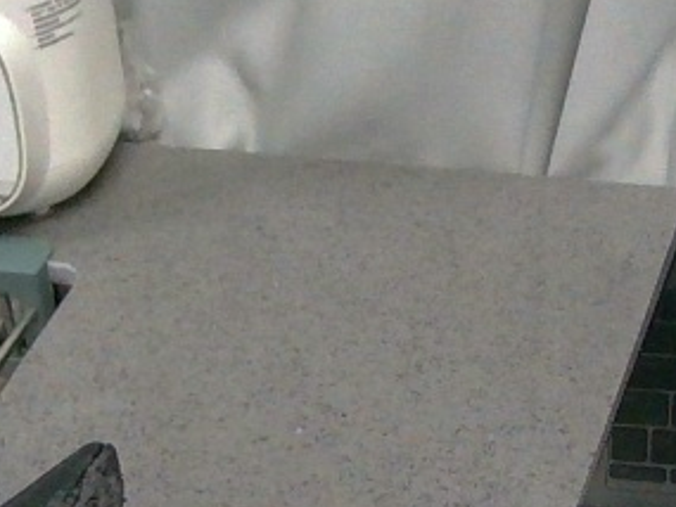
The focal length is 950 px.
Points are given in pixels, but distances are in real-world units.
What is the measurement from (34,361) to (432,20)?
1.174 feet

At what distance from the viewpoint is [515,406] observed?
19.39 inches

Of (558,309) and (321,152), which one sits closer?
(558,309)

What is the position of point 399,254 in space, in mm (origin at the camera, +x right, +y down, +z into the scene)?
(41, 1, 626)

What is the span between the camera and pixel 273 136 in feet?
2.487

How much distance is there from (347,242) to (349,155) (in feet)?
0.424

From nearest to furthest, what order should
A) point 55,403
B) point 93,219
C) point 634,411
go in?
point 634,411, point 55,403, point 93,219

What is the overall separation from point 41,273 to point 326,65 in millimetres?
257

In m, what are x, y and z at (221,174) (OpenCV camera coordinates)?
(-0.086, -0.059, 0.726)

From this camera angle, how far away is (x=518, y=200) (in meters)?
0.697

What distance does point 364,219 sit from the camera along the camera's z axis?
0.667m

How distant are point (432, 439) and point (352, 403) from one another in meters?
0.049

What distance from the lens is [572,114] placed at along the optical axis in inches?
27.48

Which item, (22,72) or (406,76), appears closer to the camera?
(22,72)

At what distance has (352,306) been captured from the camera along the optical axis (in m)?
0.572

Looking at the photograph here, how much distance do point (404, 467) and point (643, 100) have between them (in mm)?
384

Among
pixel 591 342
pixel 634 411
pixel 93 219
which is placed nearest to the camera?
pixel 634 411

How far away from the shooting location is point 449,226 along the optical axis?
0.659m

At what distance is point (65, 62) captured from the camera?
0.603 meters

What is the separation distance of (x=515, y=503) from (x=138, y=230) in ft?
1.097

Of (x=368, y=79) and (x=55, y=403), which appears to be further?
(x=368, y=79)

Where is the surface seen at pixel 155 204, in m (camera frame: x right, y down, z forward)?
(-0.127, -0.033, 0.680)

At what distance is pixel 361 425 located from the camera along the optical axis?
479 mm
